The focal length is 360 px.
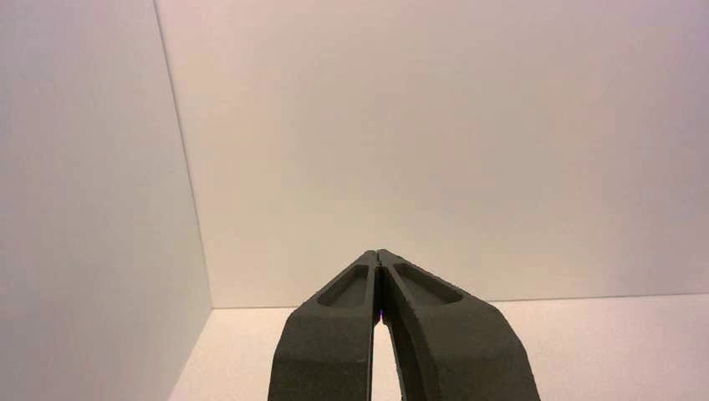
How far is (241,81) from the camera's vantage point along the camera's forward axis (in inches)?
21.58

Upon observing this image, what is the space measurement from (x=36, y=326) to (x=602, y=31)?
2.538 feet

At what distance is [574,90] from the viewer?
21.68 inches

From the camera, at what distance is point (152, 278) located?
50.4 cm

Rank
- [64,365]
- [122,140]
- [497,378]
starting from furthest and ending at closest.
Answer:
[122,140] > [64,365] > [497,378]

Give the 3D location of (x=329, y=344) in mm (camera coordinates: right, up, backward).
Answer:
(-5, -29, -73)

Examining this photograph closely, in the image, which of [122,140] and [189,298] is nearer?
[122,140]

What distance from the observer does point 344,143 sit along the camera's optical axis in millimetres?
580

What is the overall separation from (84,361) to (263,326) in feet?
0.969

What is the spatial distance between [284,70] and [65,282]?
15.04 inches

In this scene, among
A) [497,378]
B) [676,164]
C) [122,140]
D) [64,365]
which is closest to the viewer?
[497,378]

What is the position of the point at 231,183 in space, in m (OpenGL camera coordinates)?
(-0.204, 0.032, -0.605)

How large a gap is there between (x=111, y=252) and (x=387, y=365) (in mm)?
414

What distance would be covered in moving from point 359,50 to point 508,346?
1.722ft

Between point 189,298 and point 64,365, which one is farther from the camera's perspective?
point 189,298

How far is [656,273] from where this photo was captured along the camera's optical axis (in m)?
0.675

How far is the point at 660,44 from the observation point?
0.528m

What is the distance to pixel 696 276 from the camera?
2.223 feet

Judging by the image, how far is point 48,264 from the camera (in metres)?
0.345

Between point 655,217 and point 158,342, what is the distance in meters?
0.840

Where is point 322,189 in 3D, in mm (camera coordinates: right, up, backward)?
(-52, 22, -608)

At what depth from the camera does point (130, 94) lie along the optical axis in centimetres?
46.3
